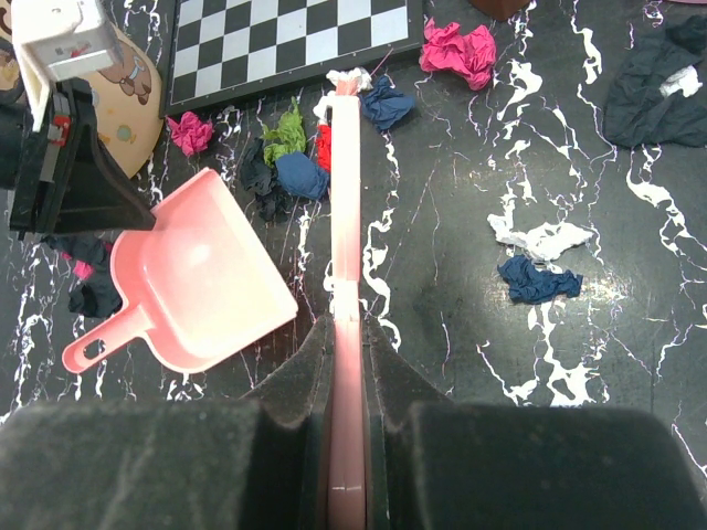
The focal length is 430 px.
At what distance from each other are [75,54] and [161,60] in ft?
1.201

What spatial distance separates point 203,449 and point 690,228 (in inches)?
14.75

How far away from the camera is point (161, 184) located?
51.1 cm

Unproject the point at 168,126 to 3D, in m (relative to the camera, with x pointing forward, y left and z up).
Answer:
(0.526, 0.227, 0.175)

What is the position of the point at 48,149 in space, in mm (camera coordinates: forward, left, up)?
(257, 184, 72)

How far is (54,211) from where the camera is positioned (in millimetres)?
292

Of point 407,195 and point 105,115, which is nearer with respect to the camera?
point 407,195

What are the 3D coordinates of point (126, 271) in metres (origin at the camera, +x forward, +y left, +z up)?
(0.370, 0.196, -0.001)

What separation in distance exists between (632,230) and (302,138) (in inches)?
11.92

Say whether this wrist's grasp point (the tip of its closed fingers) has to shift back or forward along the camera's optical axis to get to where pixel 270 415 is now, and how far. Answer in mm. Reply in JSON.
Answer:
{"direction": "back", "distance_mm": 116}

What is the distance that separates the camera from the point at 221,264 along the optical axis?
370 mm

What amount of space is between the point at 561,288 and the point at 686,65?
0.605 feet

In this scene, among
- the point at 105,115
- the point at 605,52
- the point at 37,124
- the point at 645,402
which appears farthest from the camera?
the point at 105,115

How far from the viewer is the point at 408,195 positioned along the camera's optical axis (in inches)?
15.40

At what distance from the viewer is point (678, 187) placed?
0.313 meters

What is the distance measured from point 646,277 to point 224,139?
42.7cm

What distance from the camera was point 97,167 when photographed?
0.298 m

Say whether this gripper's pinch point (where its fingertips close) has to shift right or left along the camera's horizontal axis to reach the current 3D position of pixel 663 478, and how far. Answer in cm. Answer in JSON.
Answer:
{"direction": "right", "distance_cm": 2.4}

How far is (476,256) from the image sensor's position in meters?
0.358

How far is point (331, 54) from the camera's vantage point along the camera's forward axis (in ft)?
1.410

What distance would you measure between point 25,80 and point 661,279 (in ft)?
1.396

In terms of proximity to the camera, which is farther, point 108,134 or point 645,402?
point 108,134

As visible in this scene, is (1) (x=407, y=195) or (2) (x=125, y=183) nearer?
(2) (x=125, y=183)

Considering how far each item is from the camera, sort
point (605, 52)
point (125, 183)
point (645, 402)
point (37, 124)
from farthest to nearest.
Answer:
point (605, 52) → point (125, 183) → point (645, 402) → point (37, 124)

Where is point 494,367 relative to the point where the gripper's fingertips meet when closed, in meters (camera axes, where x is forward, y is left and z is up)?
(0.187, -0.111, -0.056)

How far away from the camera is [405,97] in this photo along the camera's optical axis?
1.304 feet

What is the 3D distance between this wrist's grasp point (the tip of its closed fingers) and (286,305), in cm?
20.7
